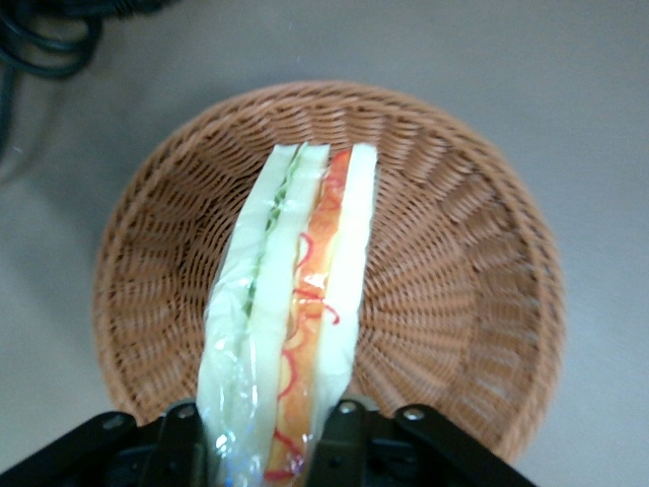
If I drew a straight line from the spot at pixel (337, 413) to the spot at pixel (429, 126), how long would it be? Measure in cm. about 17 centimeters
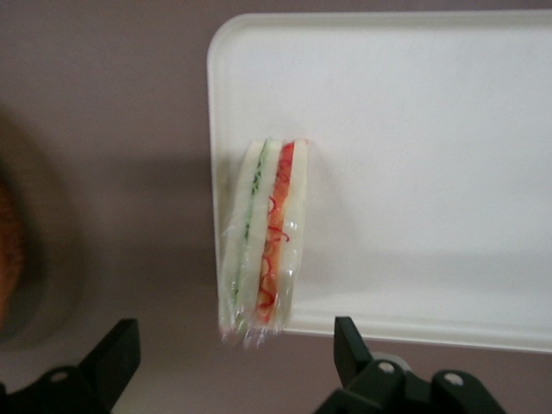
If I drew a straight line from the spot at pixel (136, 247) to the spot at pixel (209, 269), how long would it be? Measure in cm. about 7 centimeters
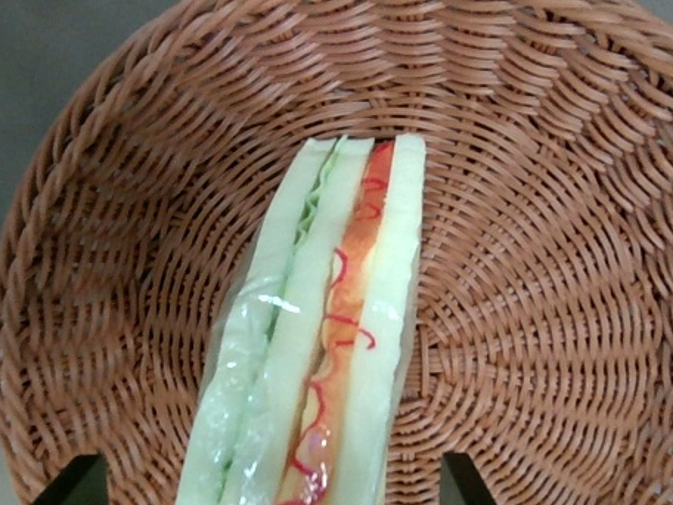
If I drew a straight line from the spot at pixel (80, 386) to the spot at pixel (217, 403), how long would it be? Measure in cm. about 11 centimeters
